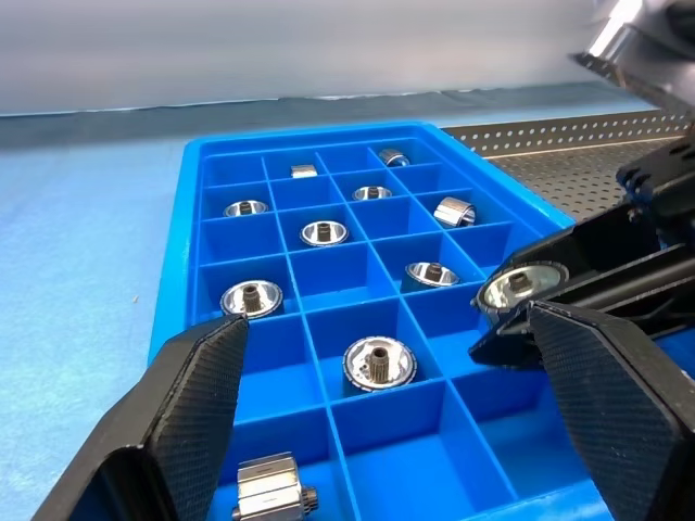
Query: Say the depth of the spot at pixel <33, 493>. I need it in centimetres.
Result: 17.5
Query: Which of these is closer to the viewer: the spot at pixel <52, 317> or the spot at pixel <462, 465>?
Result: spot at pixel <462, 465>
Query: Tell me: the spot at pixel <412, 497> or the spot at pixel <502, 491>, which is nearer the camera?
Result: spot at pixel <502, 491>
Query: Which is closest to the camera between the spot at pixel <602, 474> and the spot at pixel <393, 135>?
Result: spot at pixel <602, 474>
